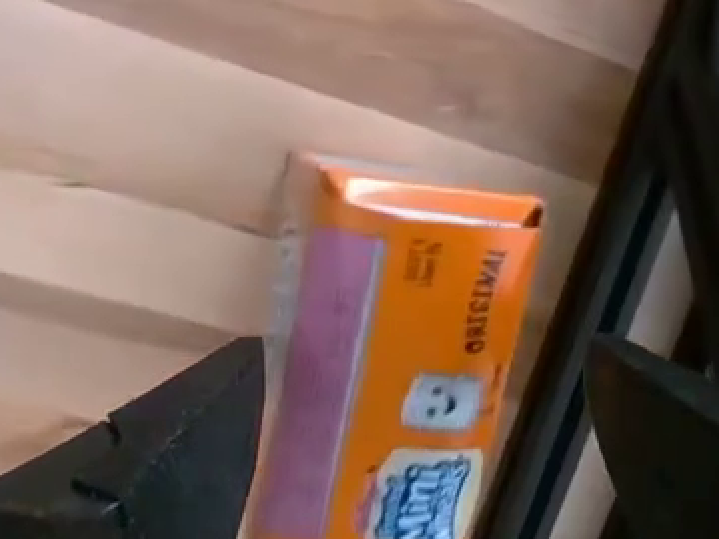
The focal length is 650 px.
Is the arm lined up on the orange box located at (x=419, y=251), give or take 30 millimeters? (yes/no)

Yes

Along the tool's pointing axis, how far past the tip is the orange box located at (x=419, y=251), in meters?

Roughly 0.006 meters.

